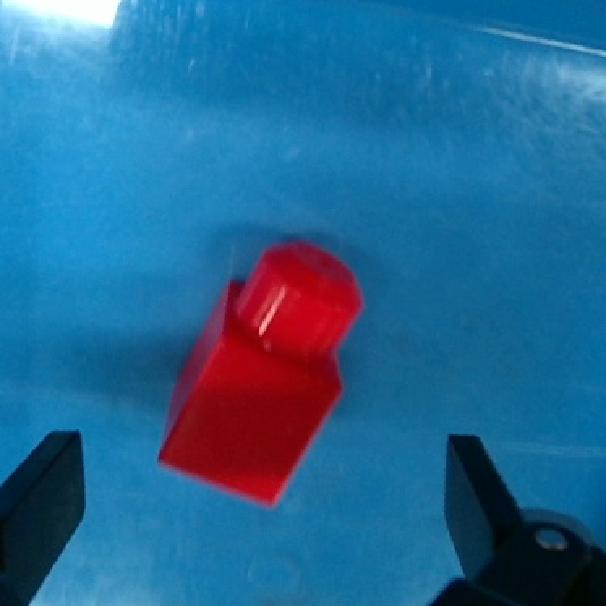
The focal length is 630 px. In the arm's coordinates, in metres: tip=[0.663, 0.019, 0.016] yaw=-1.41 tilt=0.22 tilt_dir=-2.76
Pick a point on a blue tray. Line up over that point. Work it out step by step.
Blue tray: at (88, 70)
Where the gripper would land: (263, 472)
Offset right in the image ~ -0.037 m
Offset up in the image ~ 0.102 m
Image right, in the arm's axes = (cos(yaw), sin(yaw)) = (cos(-1.41), sin(-1.41)) = (0.160, -0.987)
Image up, in the arm's axes = (-sin(yaw), cos(yaw)) = (0.987, 0.160)
Move = offset right * image right + offset up * image up = -0.037 * (0.160, -0.987) + 0.102 * (0.987, 0.160) = (0.095, 0.053) m
Goal = tip + move = (0.663, 0.019) + (0.095, 0.053) = (0.758, 0.072) m
Distance to move = sqrt(0.095**2 + 0.053**2) = 0.109 m
Lined up before moving (within 0.02 m)? 0.109 >= 0.02, so no
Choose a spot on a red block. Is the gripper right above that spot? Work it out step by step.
Red block: at (256, 391)
Where the gripper would land: (263, 472)
Offset right in the image ~ -0.001 m
Offset up in the image ~ 0.031 m
Image right, in the arm's axes = (cos(yaw), sin(yaw)) = (cos(-1.41), sin(-1.41)) = (0.160, -0.987)
Image up, in the arm's axes = (-sin(yaw), cos(yaw)) = (0.987, 0.160)
Move = offset right * image right + offset up * image up = -0.001 * (0.160, -0.987) + 0.031 * (0.987, 0.160) = (0.030, 0.006) m
Goal = tip + move = (0.663, 0.019) + (0.030, 0.006) = (0.693, 0.025) m
Distance to move = sqrt(0.030**2 + 0.006**2) = 0.031 m
Lined up (within 0.02 m)? 0.031 >= 0.02, so no
